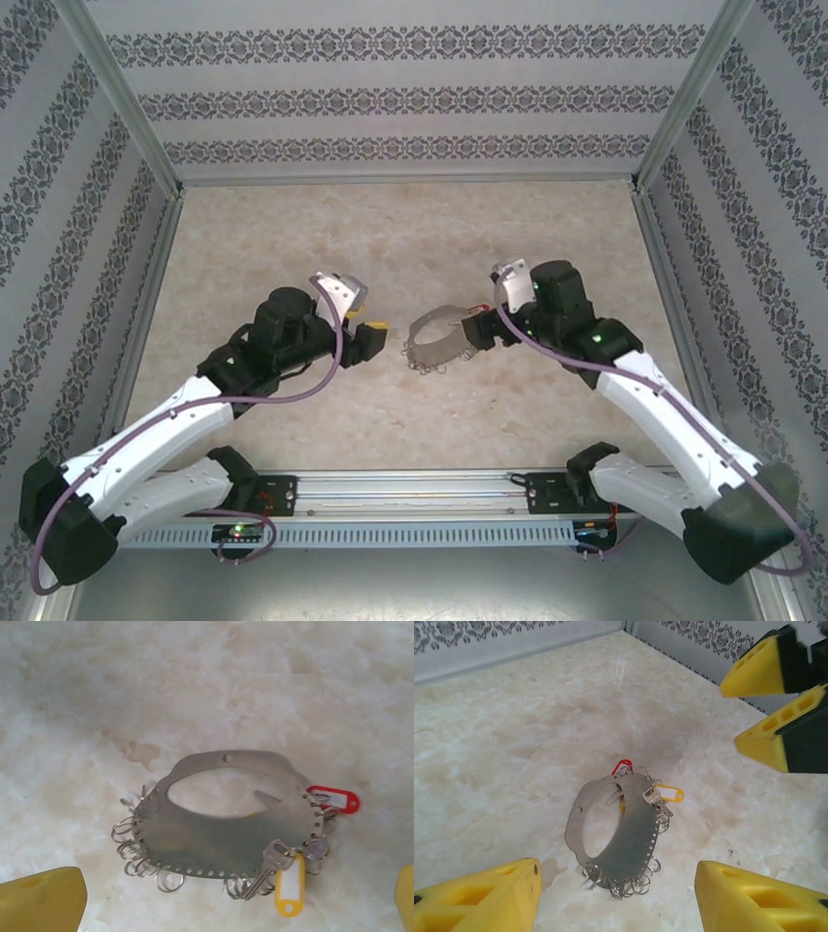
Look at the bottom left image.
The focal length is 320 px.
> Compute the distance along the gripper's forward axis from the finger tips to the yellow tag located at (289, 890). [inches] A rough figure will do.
4 in
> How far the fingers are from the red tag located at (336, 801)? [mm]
210 mm
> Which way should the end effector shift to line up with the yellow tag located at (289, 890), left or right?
right
